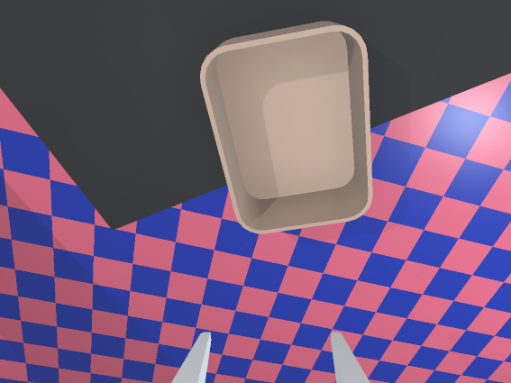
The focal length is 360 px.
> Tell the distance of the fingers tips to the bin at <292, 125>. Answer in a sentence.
The bin at <292, 125> sits 217 mm from the gripper's fingertips.
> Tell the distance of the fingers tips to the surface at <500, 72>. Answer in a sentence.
The surface at <500, 72> sits 298 mm from the gripper's fingertips.
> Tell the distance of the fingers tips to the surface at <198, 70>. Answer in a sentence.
The surface at <198, 70> sits 235 mm from the gripper's fingertips.
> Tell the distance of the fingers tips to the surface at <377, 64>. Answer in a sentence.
The surface at <377, 64> sits 245 mm from the gripper's fingertips.
